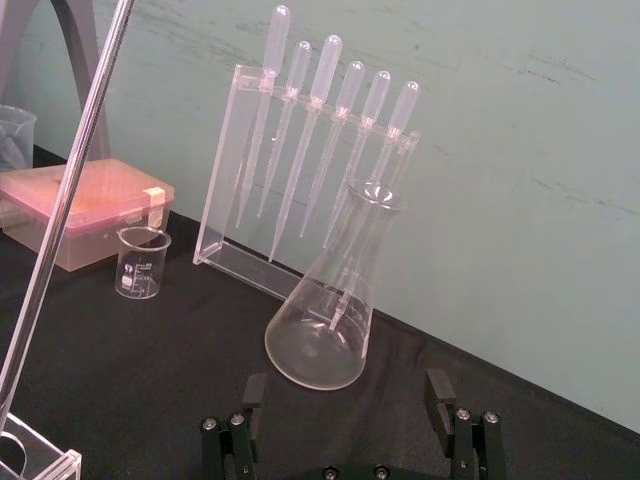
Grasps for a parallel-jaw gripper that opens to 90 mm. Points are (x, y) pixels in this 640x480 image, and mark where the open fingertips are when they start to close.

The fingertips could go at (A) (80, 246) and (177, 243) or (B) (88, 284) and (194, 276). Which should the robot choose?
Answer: B

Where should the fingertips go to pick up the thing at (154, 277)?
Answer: [[99, 264], [178, 271]]

